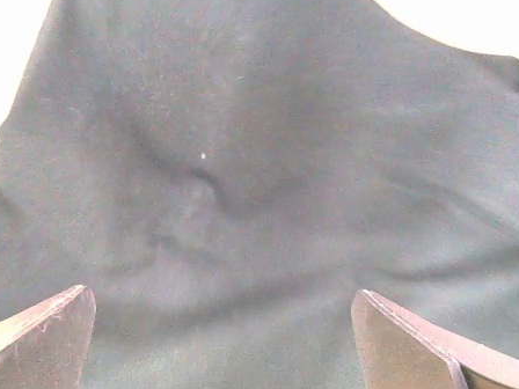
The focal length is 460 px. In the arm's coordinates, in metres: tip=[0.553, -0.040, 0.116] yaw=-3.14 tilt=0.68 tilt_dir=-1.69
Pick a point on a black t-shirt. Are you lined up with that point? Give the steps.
Black t-shirt: at (234, 149)
Where the gripper would land, going straight down: (204, 242)
Error right in the picture ≈ 0.014 m
Error up in the picture ≈ 0.048 m
Picture right, in the arm's axes = (cos(yaw), sin(yaw)) = (cos(-3.14), sin(-3.14)) = (-1.000, -0.002)
Picture up, in the arm's axes = (-sin(yaw), cos(yaw)) = (0.002, -1.000)
Move = error right * picture right + error up * picture up = 0.014 * (-1.000, -0.002) + 0.048 * (0.002, -1.000) = (-0.014, -0.048) m
New position = tip + move = (0.553, -0.040) + (-0.014, -0.048) = (0.539, -0.088) m
Distance to move = sqrt((-0.014)^2 + (-0.048)^2) = 0.050 m
Lined up (within 0.02 m)? 0.050 >= 0.02, so no
